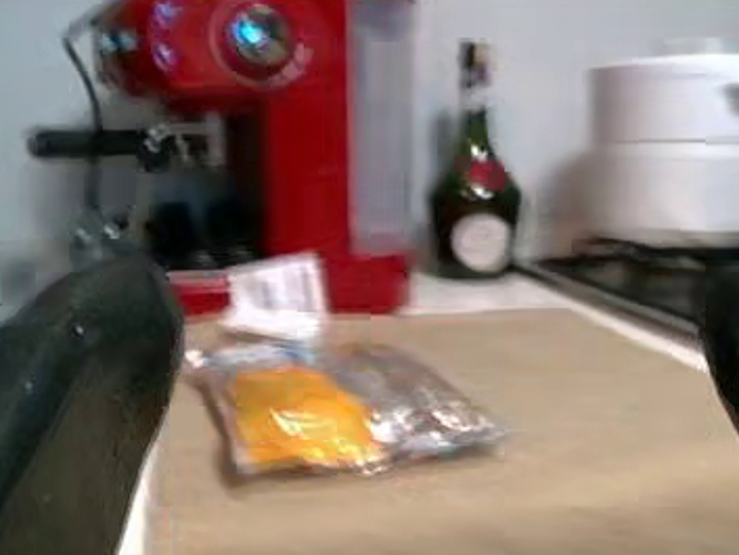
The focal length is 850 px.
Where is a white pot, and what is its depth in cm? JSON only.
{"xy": [691, 149], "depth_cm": 76.6}
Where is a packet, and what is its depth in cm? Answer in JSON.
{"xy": [327, 411], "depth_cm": 41.0}
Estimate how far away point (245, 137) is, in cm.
69.6
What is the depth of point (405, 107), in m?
0.731
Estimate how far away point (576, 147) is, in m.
0.967
